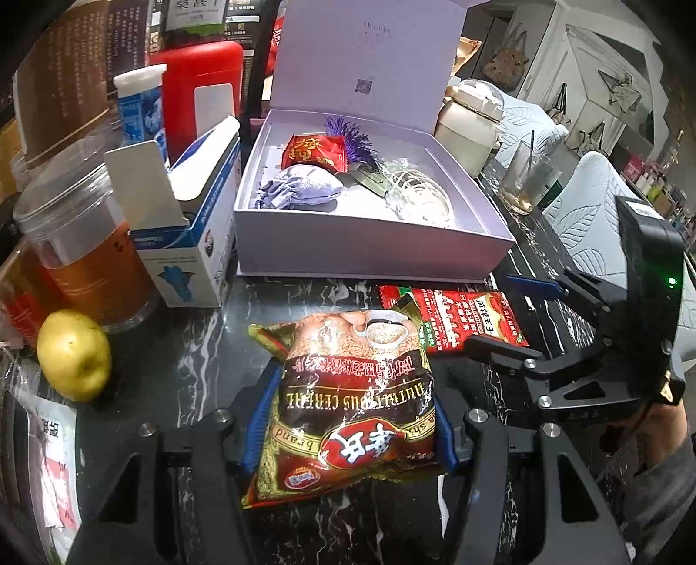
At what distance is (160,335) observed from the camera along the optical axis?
5.58 inches

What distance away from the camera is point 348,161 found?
0.807ft

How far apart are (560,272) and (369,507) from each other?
1.265 ft

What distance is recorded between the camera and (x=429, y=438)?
0.251 feet

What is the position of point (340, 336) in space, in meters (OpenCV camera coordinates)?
(-0.002, 0.016, 0.097)

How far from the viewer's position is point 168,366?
13.3 centimetres

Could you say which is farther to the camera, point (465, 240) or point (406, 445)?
point (465, 240)

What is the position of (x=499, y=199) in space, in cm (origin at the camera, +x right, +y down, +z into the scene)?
(25.5, -15.7, 37.3)

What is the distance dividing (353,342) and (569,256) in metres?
0.467

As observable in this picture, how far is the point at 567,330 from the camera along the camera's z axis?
0.230 meters

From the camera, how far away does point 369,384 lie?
86 mm

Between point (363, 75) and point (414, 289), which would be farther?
point (363, 75)

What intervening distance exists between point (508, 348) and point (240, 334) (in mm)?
163

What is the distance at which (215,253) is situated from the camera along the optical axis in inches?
5.82

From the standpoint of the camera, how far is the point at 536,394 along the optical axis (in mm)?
102

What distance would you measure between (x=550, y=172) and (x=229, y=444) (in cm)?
47.6

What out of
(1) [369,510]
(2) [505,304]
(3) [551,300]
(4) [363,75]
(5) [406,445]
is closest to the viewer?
(5) [406,445]
